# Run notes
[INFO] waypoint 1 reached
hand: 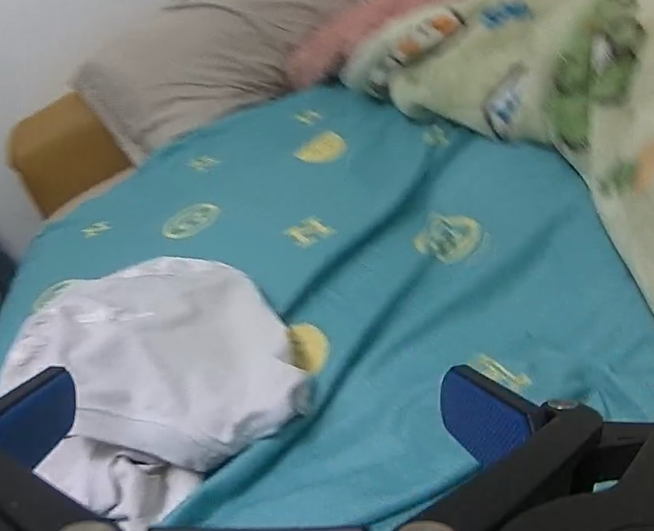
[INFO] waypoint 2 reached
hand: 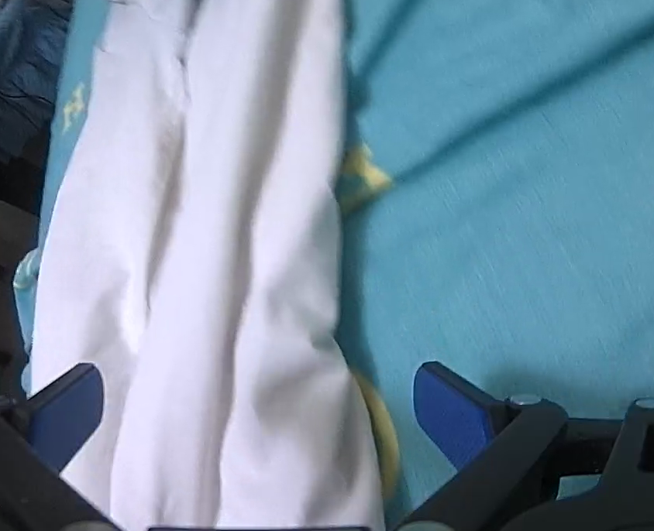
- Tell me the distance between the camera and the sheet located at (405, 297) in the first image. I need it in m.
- 0.463 m
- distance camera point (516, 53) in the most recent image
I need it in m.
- 0.231 m
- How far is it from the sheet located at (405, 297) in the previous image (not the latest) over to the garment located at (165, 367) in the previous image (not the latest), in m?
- 0.200 m
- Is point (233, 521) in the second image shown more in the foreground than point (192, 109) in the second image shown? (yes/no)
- yes
